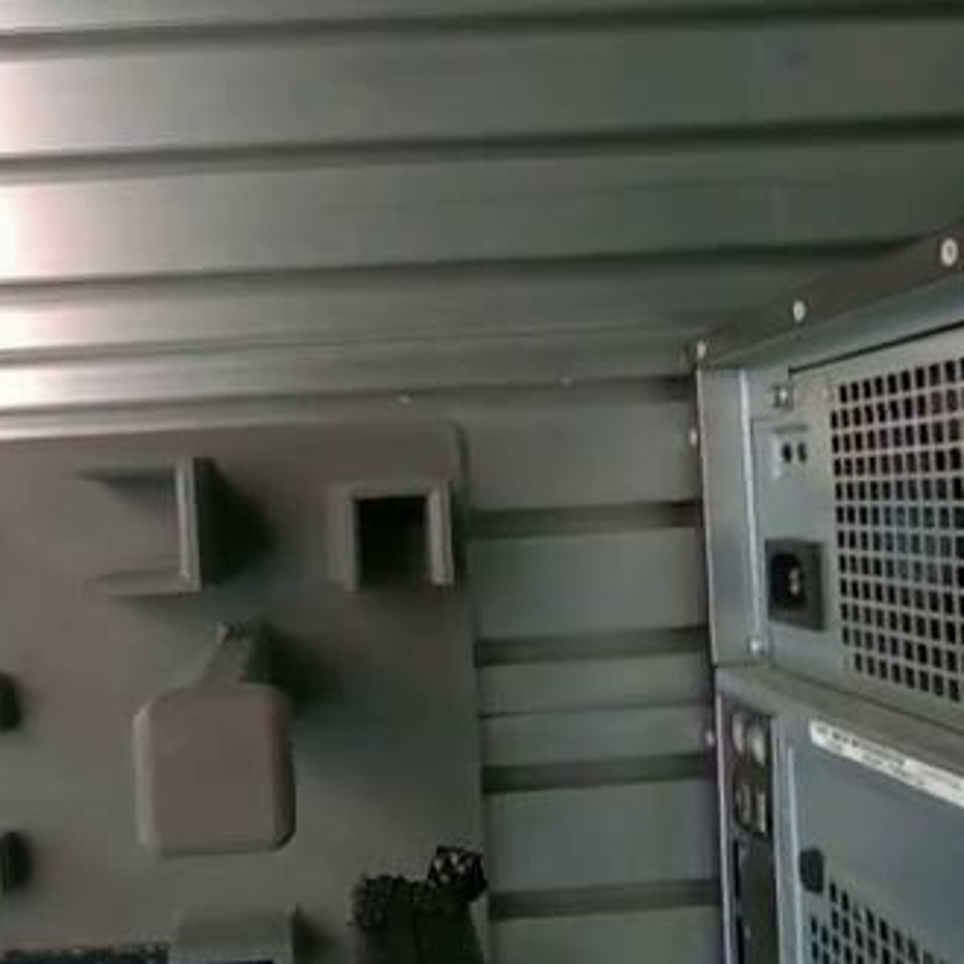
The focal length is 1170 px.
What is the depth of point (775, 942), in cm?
31.1
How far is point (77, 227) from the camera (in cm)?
36.2
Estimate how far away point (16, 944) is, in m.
0.35
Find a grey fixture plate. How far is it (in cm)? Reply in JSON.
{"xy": [402, 666], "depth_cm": 35.4}
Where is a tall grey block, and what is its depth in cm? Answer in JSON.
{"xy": [212, 766], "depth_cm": 21.4}
